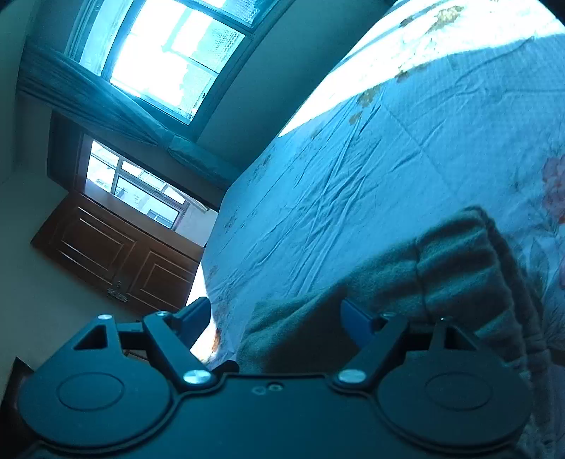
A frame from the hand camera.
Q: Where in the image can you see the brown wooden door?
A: (117, 258)
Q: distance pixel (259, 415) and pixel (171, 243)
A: Estimated: 267.6 cm.
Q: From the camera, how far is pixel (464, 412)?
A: About 3.7 cm from the camera.
